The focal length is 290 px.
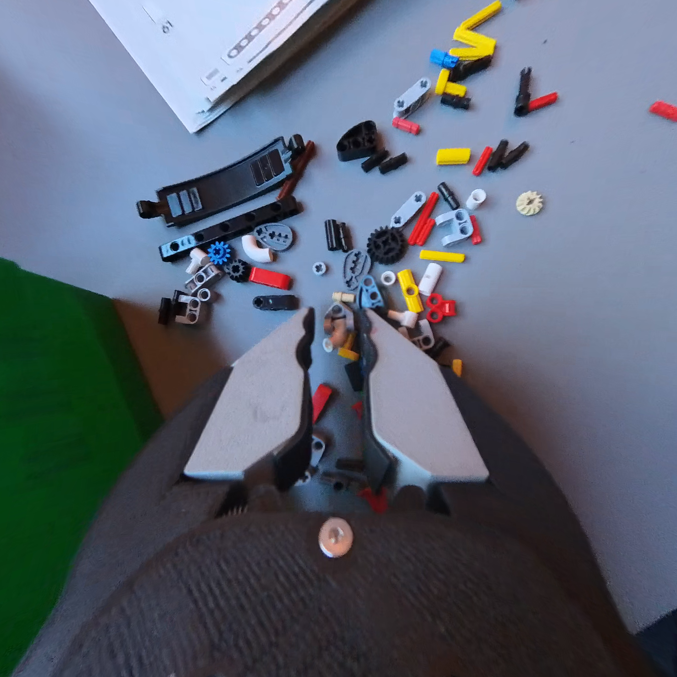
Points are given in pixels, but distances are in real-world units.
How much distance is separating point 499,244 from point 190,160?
19.1 cm

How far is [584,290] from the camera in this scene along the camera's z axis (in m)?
0.151

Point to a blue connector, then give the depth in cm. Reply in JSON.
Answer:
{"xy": [371, 292], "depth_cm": 15.6}

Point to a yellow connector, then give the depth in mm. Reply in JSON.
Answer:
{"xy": [410, 294], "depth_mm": 157}

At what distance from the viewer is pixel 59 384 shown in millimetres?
121

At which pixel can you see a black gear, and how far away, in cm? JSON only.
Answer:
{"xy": [385, 244], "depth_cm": 15.9}

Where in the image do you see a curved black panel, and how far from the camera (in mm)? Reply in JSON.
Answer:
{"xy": [223, 182], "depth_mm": 172}

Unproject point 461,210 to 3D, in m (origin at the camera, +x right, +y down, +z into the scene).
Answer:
(0.066, -0.069, 0.152)

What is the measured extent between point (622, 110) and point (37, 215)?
1.158 feet

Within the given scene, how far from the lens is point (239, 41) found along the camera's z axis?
0.163 m

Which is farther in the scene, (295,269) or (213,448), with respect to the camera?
(295,269)

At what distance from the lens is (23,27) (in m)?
0.193

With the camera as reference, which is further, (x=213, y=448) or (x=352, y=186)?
(x=352, y=186)

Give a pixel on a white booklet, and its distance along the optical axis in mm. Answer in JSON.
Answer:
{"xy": [219, 42], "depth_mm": 169}

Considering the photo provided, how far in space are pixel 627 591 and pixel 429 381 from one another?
0.567 feet

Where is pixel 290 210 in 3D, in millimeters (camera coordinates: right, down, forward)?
(-27, -74, 162)

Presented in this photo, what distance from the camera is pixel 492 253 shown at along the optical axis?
15.7 cm

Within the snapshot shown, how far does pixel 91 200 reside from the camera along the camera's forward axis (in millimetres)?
183

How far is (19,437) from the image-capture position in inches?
3.87

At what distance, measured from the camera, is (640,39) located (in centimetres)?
15.1

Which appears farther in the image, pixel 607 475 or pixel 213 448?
pixel 607 475

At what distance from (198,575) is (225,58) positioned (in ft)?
0.773
